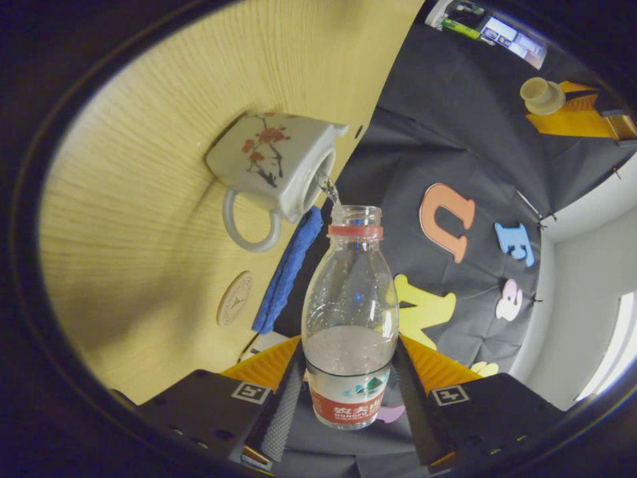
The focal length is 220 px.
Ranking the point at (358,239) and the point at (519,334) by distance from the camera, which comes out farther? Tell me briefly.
Farther: the point at (519,334)

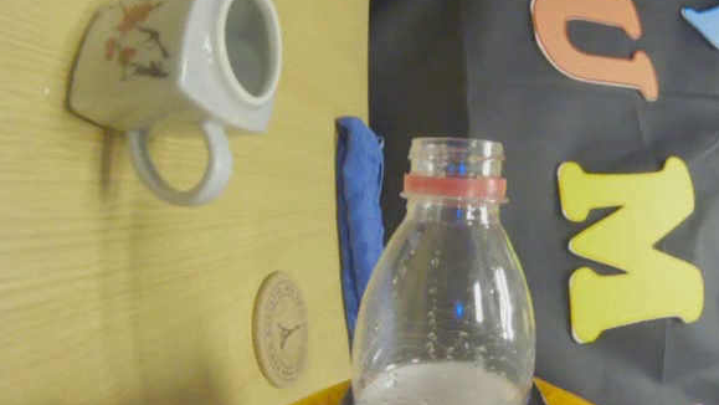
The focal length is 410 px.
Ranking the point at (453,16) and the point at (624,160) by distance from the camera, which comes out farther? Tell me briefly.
Farther: the point at (453,16)

